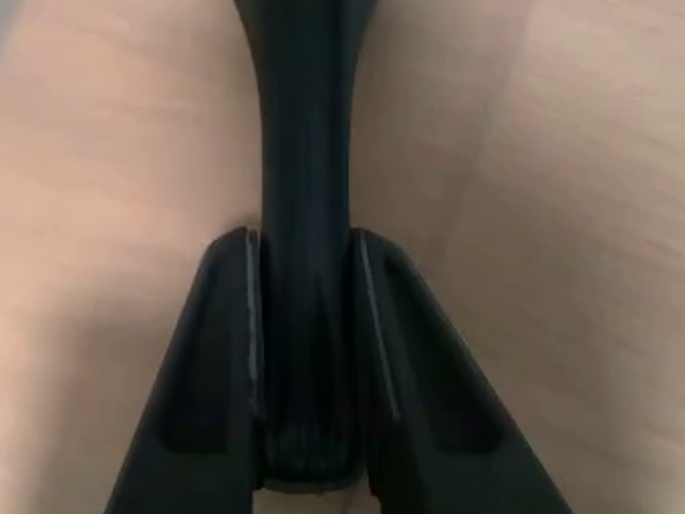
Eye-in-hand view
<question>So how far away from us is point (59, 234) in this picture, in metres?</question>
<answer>0.132m or so.</answer>
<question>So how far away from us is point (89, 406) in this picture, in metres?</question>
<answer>0.119m or so.</answer>
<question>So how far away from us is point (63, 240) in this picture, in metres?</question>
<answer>0.132m or so.</answer>
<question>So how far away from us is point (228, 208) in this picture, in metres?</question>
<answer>0.140m or so.</answer>
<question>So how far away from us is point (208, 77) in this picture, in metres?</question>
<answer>0.148m or so.</answer>
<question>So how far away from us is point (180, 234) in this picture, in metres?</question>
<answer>0.136m or so.</answer>
